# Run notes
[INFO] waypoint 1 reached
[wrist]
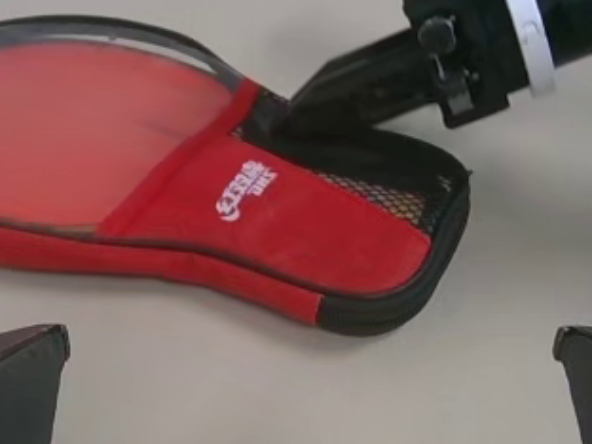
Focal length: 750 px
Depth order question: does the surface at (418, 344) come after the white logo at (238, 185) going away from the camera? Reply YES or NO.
NO
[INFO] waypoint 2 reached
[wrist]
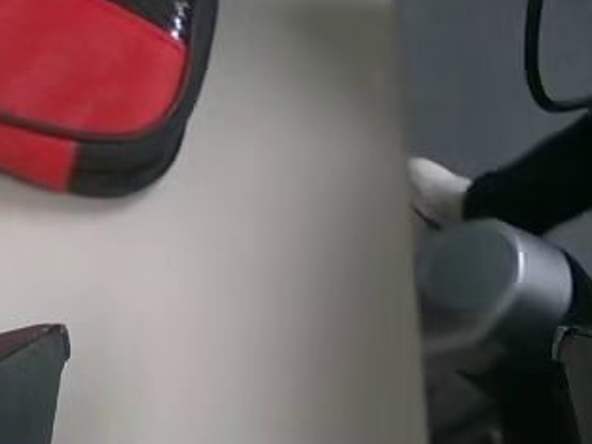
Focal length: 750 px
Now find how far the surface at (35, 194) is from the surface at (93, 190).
0.020 m
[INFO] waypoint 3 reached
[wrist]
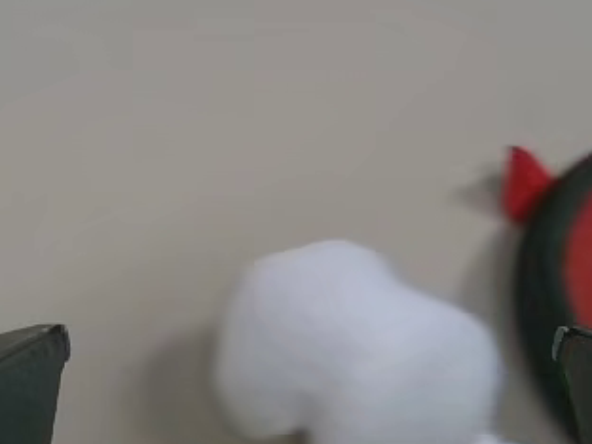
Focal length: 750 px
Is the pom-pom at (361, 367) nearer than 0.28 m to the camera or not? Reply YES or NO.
YES
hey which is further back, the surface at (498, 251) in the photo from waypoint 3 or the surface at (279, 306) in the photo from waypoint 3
The surface at (498, 251) in the photo from waypoint 3
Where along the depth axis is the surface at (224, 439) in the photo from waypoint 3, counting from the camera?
0.176 m
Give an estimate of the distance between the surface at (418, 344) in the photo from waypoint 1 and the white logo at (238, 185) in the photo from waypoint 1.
0.102 m
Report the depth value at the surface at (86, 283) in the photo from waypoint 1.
0.285 m
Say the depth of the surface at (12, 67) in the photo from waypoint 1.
0.396 m
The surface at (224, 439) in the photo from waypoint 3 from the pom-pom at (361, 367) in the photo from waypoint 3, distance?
0.038 m
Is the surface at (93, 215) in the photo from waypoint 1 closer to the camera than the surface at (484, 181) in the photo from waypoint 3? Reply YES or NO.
NO
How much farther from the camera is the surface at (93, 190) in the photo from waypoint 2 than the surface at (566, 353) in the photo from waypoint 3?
0.134 m
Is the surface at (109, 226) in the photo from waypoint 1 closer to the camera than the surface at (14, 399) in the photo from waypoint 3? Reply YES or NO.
NO
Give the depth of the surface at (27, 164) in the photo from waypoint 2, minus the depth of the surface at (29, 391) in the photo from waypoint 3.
0.147 m
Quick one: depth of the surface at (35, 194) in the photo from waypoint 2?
0.241 m
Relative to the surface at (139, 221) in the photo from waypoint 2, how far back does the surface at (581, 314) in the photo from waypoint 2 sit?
0.208 m
